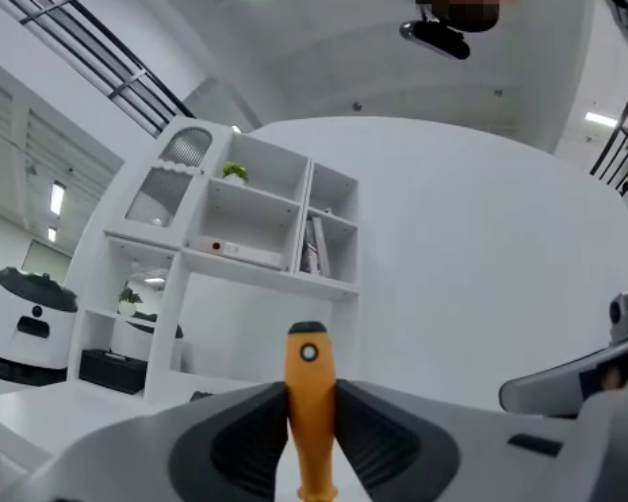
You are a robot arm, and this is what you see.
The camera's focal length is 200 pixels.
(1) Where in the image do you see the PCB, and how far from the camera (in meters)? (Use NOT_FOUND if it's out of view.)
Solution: NOT_FOUND
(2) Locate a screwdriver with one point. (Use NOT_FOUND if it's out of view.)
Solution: column 309, row 407
